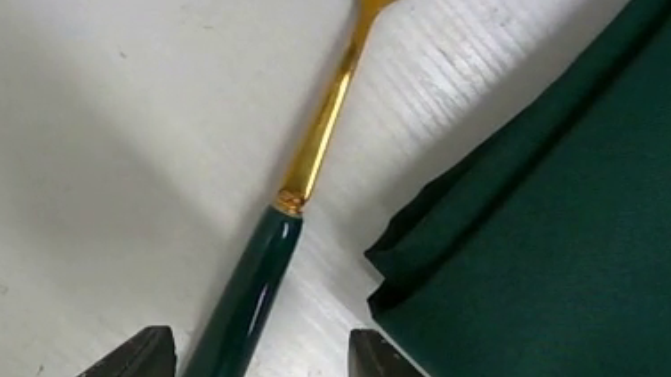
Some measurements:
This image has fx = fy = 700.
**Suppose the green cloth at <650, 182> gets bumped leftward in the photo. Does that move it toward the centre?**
yes

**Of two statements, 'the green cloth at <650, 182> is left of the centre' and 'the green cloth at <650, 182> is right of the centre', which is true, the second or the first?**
the second

